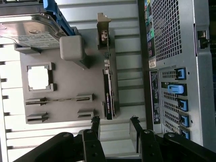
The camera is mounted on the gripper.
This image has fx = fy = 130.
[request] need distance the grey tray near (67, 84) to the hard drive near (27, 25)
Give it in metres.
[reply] About 0.154 metres apart.
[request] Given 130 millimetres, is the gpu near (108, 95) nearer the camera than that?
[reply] Nope
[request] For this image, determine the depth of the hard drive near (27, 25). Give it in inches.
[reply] Close to 6.7 inches.
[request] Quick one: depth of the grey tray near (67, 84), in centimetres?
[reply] Around 30.2 centimetres.
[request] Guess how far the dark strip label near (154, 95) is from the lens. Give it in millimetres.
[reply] About 297 millimetres.
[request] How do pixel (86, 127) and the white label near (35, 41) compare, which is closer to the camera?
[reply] The white label near (35, 41) is closest.
